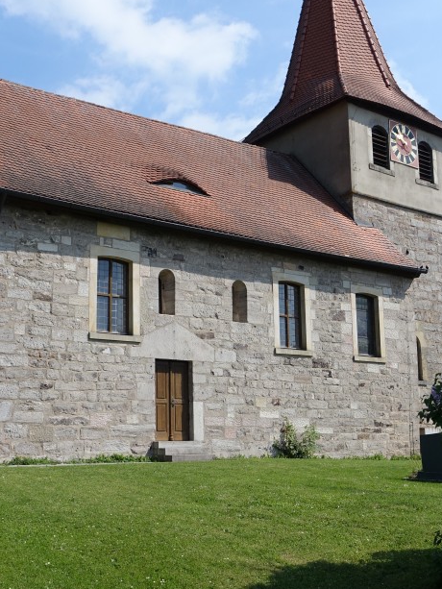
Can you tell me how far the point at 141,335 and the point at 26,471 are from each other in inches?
169

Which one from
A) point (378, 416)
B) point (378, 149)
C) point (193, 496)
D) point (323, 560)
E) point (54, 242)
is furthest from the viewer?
point (378, 149)

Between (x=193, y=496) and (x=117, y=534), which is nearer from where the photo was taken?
(x=117, y=534)

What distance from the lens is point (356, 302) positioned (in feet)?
64.0

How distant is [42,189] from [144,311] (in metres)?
3.19

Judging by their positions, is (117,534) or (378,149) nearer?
(117,534)

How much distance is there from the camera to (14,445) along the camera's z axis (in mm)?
13487

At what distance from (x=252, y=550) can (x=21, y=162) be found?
10.2m

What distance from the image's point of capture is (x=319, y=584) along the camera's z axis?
6.50 metres

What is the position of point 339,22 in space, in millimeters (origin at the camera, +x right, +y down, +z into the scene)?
(3938, -9039, 25703)

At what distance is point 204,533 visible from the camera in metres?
7.88

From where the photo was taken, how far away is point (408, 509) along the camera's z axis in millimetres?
9278

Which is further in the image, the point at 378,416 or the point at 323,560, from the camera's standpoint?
the point at 378,416

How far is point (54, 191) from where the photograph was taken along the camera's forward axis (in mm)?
14525

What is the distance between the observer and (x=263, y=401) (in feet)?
56.0

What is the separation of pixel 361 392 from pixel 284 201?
5344 mm

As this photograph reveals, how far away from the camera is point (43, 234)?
14.5 meters

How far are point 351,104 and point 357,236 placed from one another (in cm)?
431

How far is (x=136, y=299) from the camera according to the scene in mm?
15484

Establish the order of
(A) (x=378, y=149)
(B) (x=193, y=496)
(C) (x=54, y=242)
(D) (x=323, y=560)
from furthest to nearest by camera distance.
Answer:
(A) (x=378, y=149), (C) (x=54, y=242), (B) (x=193, y=496), (D) (x=323, y=560)

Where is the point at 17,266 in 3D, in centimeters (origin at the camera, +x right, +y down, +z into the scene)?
(-380, -52, 1413)

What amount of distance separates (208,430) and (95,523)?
8.07m

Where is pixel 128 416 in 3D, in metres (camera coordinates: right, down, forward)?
(-1.84, 2.42, 15.00)
